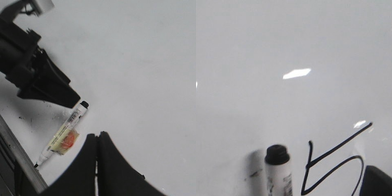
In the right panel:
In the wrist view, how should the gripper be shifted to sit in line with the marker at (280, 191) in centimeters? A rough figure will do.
0 centimeters right, 4 centimeters down.

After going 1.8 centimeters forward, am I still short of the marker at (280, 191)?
Yes.

